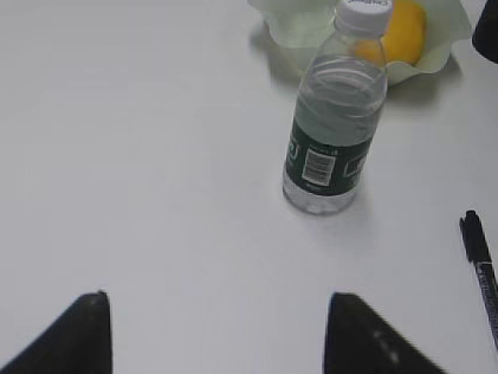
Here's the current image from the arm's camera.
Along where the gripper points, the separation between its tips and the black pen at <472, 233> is 29.6 centimeters.
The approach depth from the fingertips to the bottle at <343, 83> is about 27.2 centimeters.
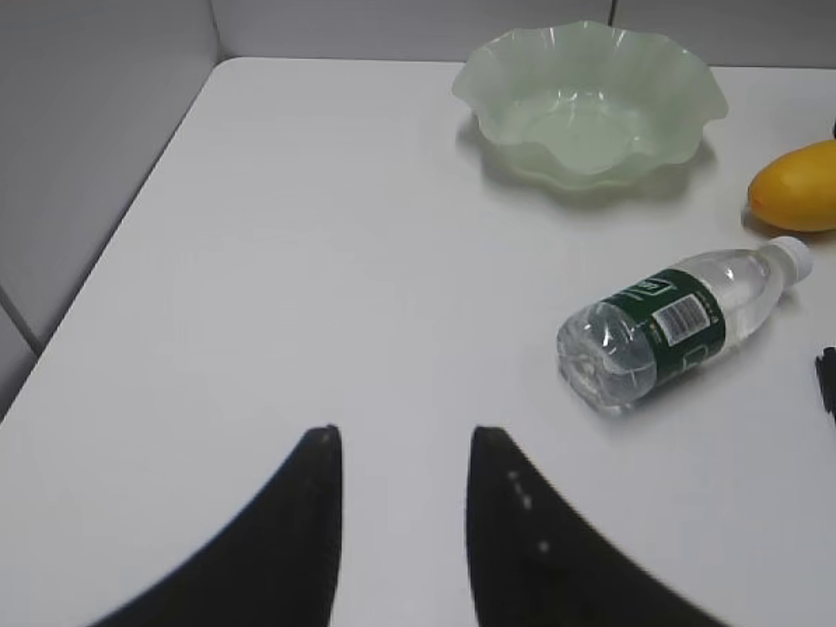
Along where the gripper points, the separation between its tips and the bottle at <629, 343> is 24.6 centimeters.
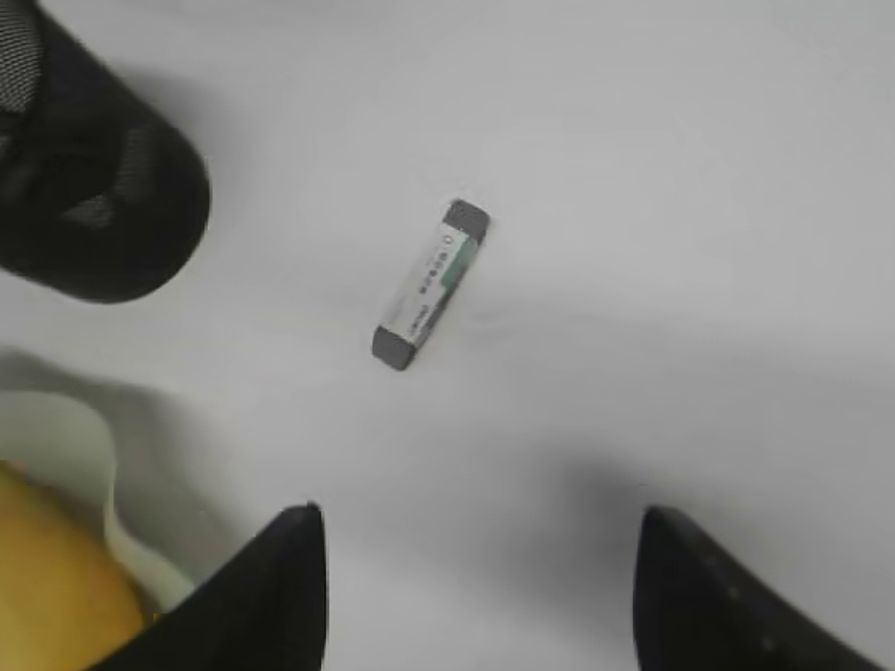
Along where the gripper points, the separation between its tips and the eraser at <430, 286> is 17.3 centimeters.
